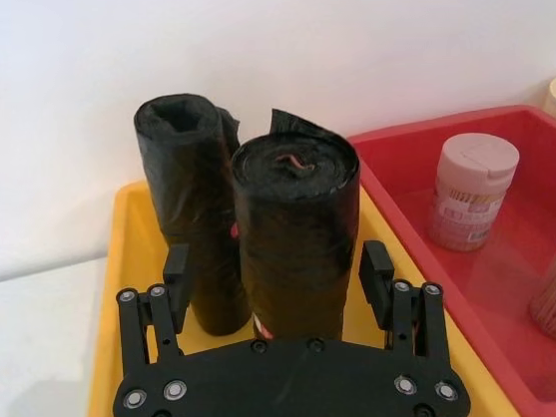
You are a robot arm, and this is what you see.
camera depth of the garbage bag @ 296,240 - 0.14 m
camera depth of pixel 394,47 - 0.32 m
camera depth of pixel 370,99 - 0.34 m
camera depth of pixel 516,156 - 0.28 m
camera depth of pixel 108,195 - 0.33 m
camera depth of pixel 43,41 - 0.23 m
